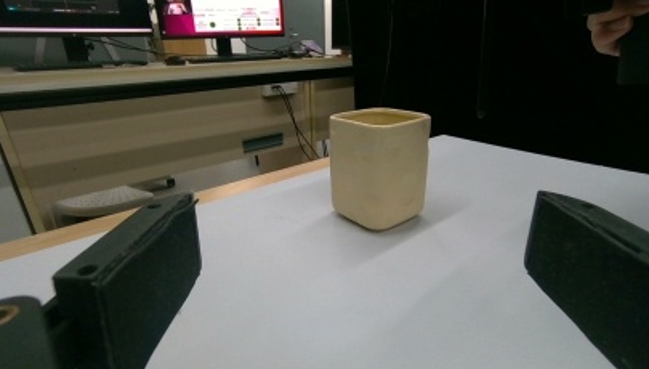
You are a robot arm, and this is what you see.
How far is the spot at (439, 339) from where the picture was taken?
~0.221 meters
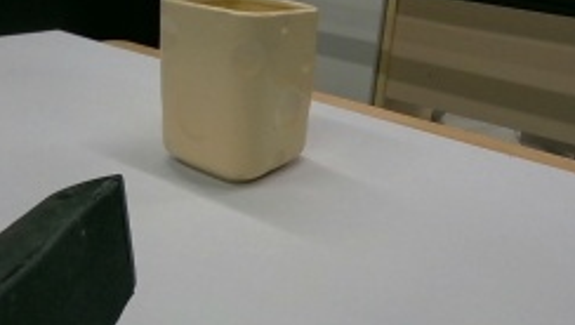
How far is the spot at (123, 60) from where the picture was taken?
~0.606 meters
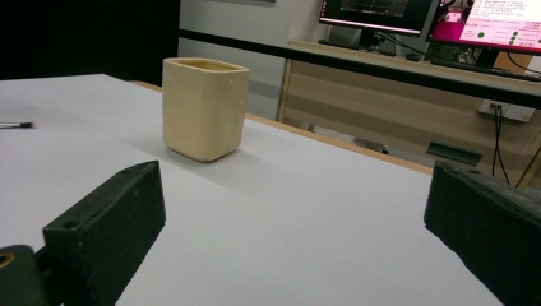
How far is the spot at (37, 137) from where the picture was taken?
~0.333 meters
